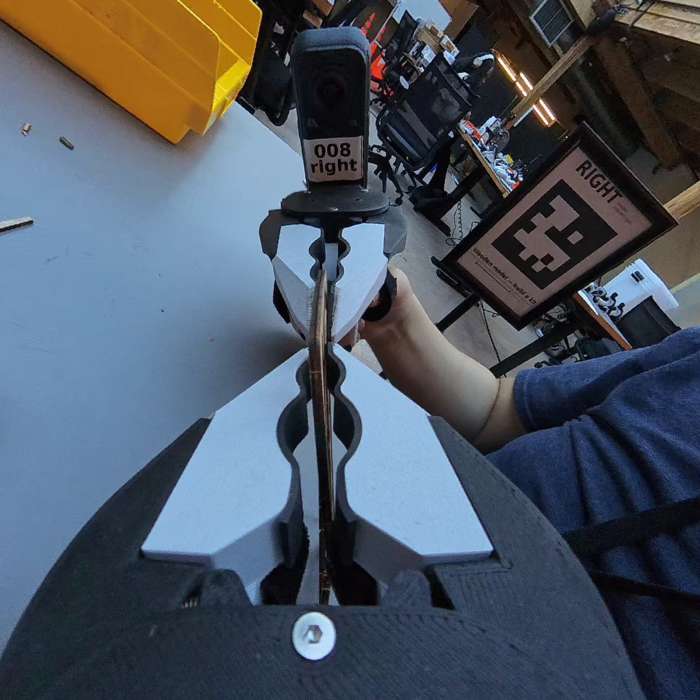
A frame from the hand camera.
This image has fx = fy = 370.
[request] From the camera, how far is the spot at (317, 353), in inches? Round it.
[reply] About 5 inches.
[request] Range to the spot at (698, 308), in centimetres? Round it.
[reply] Roughly 451 centimetres.
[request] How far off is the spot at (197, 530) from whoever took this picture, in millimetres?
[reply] 64 millimetres or so.
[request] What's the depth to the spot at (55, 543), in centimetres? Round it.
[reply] 14 centimetres.
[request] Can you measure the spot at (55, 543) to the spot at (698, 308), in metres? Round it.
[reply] Around 5.98 metres.
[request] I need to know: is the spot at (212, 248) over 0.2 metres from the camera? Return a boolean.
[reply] true
